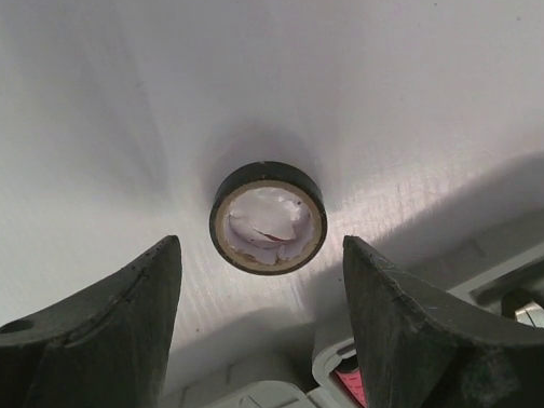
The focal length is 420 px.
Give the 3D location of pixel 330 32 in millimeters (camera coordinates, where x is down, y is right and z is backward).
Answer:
(-54, 19, -132)

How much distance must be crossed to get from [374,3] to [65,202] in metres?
0.131

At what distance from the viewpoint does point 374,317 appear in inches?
4.32

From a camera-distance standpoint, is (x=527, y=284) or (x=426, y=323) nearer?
(x=426, y=323)

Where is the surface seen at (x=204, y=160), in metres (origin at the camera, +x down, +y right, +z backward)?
(-0.016, -0.025, -0.152)

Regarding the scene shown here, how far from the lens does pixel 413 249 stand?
0.563ft

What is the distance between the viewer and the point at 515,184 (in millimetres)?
158

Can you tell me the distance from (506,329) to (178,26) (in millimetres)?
119

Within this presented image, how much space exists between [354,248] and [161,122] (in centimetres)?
7.8

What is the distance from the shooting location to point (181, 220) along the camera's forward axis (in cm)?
16.4

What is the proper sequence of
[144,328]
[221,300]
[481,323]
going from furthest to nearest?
[221,300] → [144,328] → [481,323]

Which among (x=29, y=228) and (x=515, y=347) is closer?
(x=515, y=347)

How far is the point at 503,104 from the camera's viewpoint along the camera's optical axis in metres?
0.143

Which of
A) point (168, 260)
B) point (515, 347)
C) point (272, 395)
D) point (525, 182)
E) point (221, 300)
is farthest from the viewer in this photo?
point (272, 395)

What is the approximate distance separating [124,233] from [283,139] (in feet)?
0.242

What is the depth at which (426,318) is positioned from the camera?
78 millimetres

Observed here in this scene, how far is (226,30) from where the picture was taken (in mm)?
131

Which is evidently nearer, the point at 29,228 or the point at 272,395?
the point at 29,228

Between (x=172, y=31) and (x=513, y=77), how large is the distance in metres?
0.113

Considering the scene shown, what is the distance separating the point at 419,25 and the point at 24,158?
14.4 centimetres

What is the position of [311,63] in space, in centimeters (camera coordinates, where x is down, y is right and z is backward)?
(-4.6, 1.3, -13.6)

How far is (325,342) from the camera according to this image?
0.170 metres

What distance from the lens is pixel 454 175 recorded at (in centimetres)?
15.6
